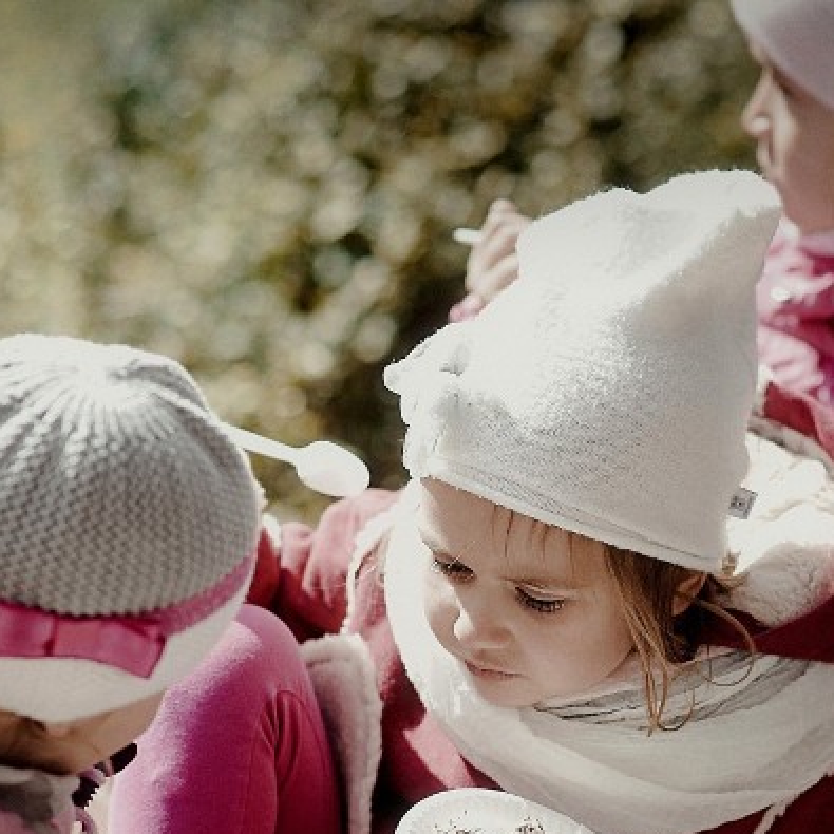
**Question:** Which is at less depth: the white knit hat at (x=51, y=526) or the white scarf at (x=617, y=740)?
**Answer:** white knit hat

